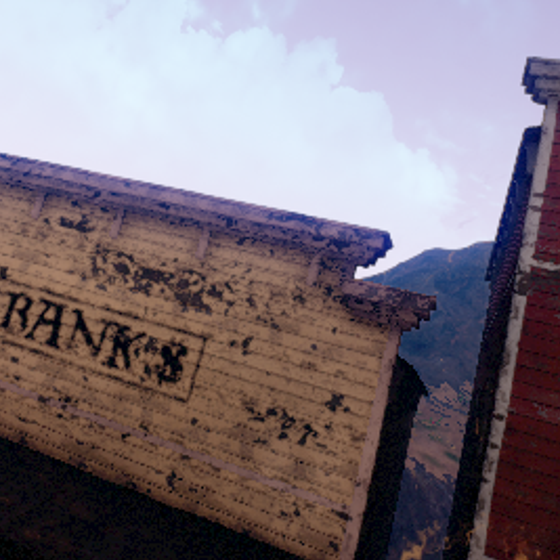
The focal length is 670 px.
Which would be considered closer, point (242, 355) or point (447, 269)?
point (242, 355)

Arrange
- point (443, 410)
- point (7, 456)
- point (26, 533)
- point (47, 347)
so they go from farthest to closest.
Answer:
point (443, 410) > point (47, 347) > point (7, 456) > point (26, 533)

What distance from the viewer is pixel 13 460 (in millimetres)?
10628

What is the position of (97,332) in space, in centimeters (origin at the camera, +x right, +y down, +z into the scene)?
(-310, 83, 1132)

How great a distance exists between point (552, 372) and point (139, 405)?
608 centimetres

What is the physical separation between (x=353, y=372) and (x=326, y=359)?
434 mm

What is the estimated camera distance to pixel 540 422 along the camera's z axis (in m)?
9.81

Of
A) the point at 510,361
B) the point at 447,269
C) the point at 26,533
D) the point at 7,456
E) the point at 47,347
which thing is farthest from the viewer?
the point at 447,269

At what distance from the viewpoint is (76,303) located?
11.5 metres

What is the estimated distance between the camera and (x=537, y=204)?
10.3m

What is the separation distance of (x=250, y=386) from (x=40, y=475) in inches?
134

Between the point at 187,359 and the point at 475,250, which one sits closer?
the point at 187,359

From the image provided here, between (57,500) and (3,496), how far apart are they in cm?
75

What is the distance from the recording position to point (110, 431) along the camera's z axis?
1096cm

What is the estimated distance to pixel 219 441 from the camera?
1057 centimetres

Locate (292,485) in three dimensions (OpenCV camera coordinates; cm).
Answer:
(12, 283, 1023)

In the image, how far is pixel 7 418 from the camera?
37.4 ft

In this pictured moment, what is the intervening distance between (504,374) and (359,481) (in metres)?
2.50

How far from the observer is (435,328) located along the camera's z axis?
53340mm

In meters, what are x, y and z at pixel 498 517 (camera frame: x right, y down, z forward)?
(2.79, 2.99, 9.72)

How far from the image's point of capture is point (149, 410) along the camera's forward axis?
10.9 m

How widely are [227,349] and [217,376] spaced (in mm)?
441

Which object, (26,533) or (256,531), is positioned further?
(256,531)
